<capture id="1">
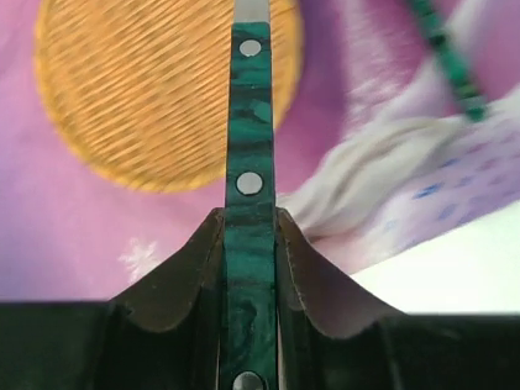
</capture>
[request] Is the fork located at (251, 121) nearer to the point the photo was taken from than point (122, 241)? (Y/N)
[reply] Y
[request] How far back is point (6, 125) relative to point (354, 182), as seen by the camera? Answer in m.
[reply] roughly 0.050 metres
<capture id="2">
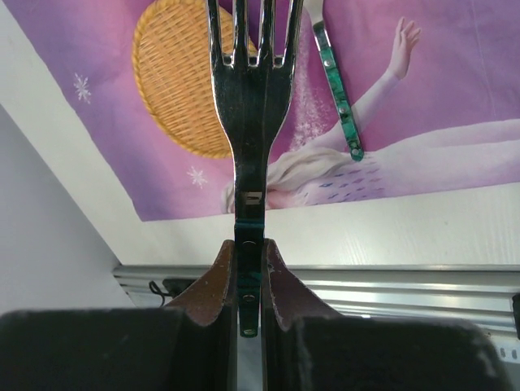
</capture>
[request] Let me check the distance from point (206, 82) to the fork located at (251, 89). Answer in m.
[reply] roughly 0.277 metres
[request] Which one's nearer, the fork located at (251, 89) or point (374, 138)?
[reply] the fork located at (251, 89)
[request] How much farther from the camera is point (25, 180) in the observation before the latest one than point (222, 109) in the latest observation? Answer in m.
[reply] 0.240 metres
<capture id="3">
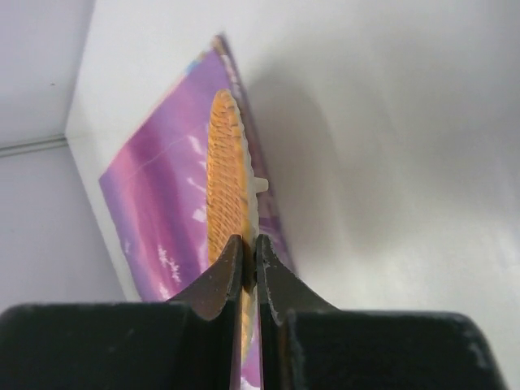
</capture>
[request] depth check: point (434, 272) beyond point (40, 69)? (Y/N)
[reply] N
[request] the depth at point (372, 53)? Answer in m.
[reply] roughly 0.167 metres
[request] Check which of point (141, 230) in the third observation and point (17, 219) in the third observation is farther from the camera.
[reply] point (17, 219) in the third observation
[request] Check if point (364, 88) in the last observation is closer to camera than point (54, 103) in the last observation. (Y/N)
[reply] Y
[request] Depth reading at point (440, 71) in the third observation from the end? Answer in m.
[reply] roughly 0.274 metres
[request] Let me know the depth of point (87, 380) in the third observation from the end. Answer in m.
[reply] roughly 0.034 metres
